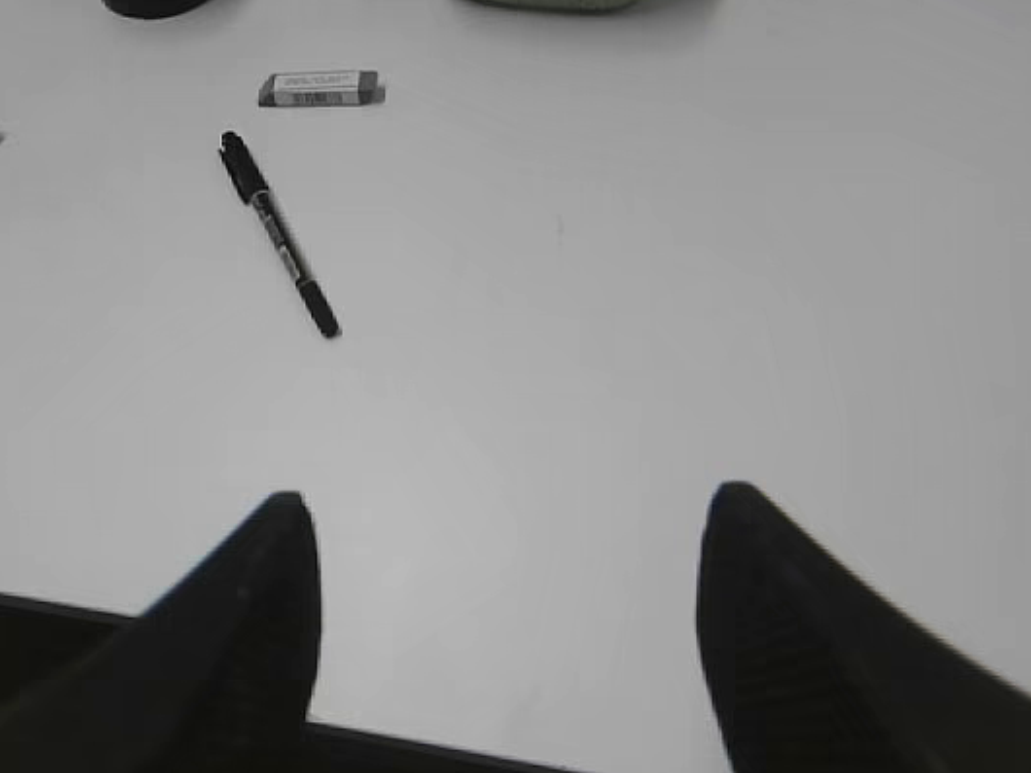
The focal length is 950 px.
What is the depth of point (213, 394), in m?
0.409
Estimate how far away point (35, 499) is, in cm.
38.7
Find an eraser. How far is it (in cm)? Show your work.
Location: (298, 88)
Opposite edges: (261, 88), (376, 88)
Span in the image = 376 - 261 = 115 px
True span ≈ 6.2 cm
Depth = focal length × true span / span in the image = 950 × 6.2 / 115 = 51.2 cm
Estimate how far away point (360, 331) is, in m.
0.421
